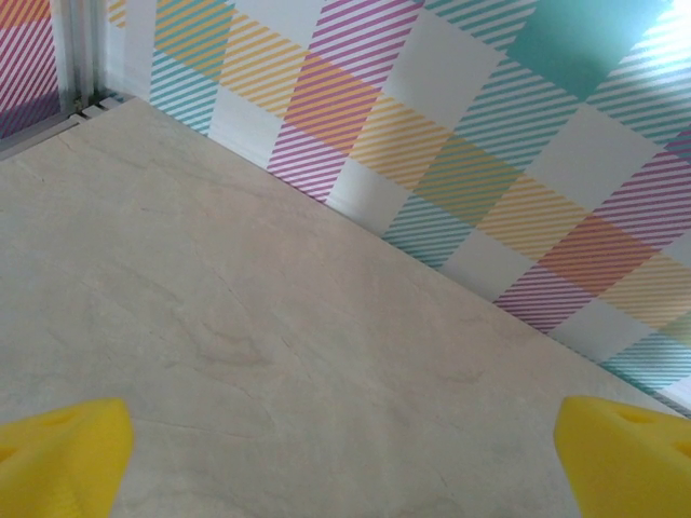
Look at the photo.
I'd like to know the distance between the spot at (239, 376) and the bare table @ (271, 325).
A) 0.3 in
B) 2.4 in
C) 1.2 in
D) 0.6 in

B

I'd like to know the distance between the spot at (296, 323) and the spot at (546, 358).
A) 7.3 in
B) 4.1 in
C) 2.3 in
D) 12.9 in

D

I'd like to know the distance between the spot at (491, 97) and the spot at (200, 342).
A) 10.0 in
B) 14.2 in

B

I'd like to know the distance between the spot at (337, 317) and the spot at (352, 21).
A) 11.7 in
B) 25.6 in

A

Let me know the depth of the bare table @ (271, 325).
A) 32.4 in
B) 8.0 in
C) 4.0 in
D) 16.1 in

D

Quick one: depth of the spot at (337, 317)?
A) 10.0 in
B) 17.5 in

B

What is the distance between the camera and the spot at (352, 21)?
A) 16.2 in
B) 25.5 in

A

